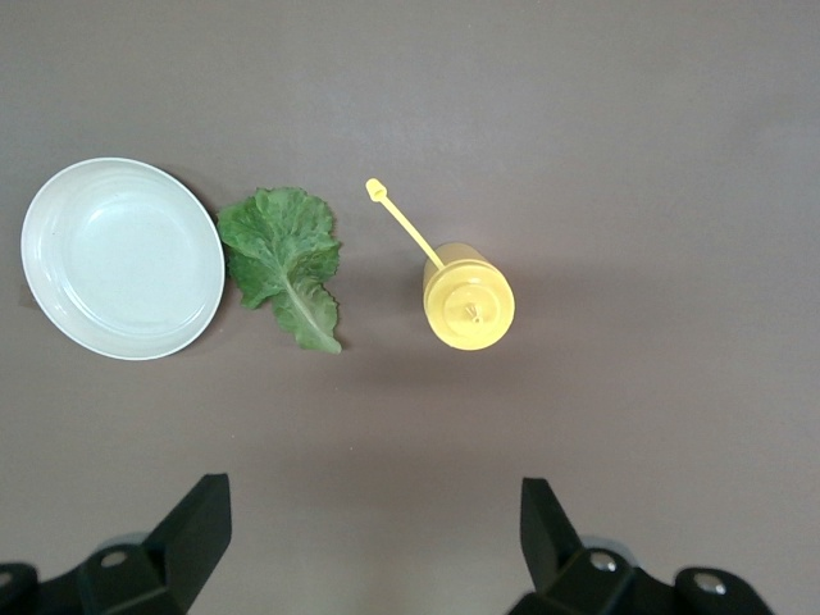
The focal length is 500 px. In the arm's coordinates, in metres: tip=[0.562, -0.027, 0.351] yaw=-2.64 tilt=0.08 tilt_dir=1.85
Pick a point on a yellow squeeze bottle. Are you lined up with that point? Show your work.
Yellow squeeze bottle: at (468, 295)
Where the gripper would land: (404, 302)
Gap right in the image ≈ 0.047 m
Gap up in the image ≈ 0.034 m
Image right, in the arm's axes = (cos(yaw), sin(yaw)) = (cos(-2.64), sin(-2.64)) = (-0.877, -0.481)
Image up, in the arm's axes = (-sin(yaw), cos(yaw)) = (0.481, -0.877)
Move = gap right · image right + gap up · image up = 0.047 · (-0.877, -0.481) + 0.034 · (0.481, -0.877) = (-0.025, -0.052) m
New position = tip + move = (0.562, -0.027) + (-0.025, -0.052) = (0.537, -0.079) m
Distance to move = √((-0.025)² + (-0.052)²) = 0.058 m
Lined up (within 0.02 m)? 0.058 ≥ 0.02, so no
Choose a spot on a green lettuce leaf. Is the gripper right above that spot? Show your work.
Green lettuce leaf: at (277, 233)
Where the gripper would land: (404, 302)
Gap right in the image ≈ -0.124 m
Gap up in the image ≈ 0.071 m
Image right, in the arm's axes = (cos(yaw), sin(yaw)) = (cos(-2.64), sin(-2.64)) = (-0.877, -0.481)
Image up, in the arm's axes = (-sin(yaw), cos(yaw)) = (0.481, -0.877)
Move = gap right · image right + gap up · image up = -0.124 · (-0.877, -0.481) + 0.071 · (0.481, -0.877) = (0.143, -0.003) m
New position = tip + move = (0.562, -0.027) + (0.143, -0.003) = (0.705, -0.030) m
Distance to move = √(0.143² + (-0.003)²) = 0.143 m
Lined up (within 0.02 m)? 0.143 ≥ 0.02, so no
